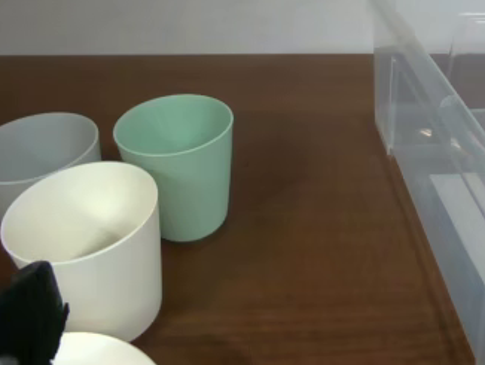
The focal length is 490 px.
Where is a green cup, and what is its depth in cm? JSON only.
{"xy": [174, 128], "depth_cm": 35.4}
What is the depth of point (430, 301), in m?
0.294
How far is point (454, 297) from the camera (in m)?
0.277
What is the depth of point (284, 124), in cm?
47.6
